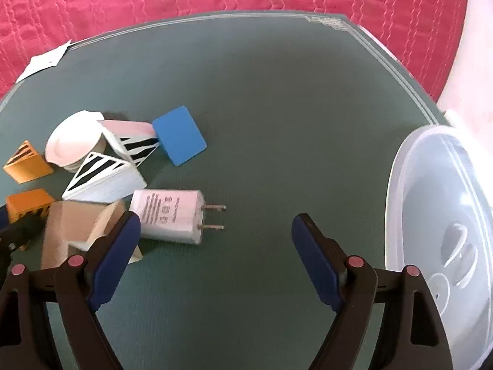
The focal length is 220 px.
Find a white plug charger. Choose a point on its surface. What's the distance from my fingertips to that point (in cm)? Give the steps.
Where the fingertips would meet: at (216, 215), depth ~ 12.9 cm
White plug charger: at (170, 215), depth ~ 12.1 cm
Forward = object depth - fingertip depth = 12.1 - 12.9 = -0.8 cm
Right of the fingertips ~ -2.6 cm
Down from the fingertips ~ -0.2 cm
Distance = sqrt(forward**2 + right**2 + down**2) = sqrt((-0.8)**2 + (-2.6)**2 + (-0.2)**2) = 2.7 cm
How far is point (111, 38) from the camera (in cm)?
38.1
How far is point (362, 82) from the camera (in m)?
0.218
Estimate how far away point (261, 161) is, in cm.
16.5
